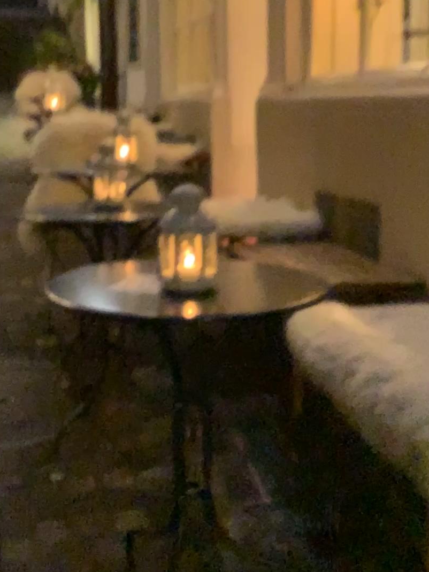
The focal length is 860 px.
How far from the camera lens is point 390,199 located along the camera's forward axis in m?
2.64

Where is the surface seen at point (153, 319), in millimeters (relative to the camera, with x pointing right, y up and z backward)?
(-114, -62, -1603)

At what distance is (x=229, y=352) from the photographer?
318 cm

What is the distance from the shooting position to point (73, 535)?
85.8 inches

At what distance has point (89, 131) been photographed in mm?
3500

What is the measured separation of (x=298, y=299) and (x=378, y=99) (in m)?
1.28

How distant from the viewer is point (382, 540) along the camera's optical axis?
214cm

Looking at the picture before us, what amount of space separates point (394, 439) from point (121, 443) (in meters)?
1.04

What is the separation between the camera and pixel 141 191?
2.50 m

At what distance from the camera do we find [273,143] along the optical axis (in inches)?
144

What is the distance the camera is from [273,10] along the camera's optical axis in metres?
3.69

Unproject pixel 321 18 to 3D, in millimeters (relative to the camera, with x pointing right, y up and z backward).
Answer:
(450, 1113, -3528)

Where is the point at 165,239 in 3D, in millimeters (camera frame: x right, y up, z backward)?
(-93, 89, -1634)

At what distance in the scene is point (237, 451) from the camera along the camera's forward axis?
2.53m
